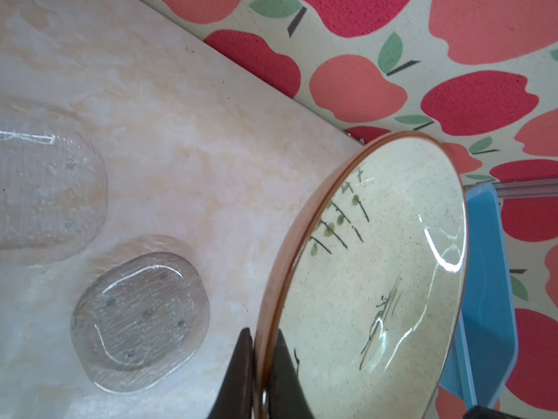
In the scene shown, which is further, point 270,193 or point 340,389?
point 270,193

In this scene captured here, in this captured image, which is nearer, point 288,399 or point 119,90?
point 288,399

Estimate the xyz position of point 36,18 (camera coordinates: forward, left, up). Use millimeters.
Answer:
(235, 272, 200)

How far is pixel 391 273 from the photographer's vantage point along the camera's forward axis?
0.554ft

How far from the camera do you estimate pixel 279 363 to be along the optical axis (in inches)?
2.89

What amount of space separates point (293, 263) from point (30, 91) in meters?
0.346

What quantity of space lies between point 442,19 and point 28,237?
0.534 m

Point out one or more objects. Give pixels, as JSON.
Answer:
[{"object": "glass plates", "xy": [16, 189]}]

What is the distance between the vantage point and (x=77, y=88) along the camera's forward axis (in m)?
0.255

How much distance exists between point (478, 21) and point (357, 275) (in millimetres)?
352

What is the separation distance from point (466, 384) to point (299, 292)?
436 mm

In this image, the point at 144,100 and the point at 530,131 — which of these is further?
the point at 530,131

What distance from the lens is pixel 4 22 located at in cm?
22.1

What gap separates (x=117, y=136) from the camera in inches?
10.90

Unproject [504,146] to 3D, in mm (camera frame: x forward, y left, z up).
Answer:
(536, -474, 126)

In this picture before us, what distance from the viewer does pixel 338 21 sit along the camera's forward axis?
0.317 m

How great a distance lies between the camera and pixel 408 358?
18.0 centimetres

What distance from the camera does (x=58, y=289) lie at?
24.0 cm
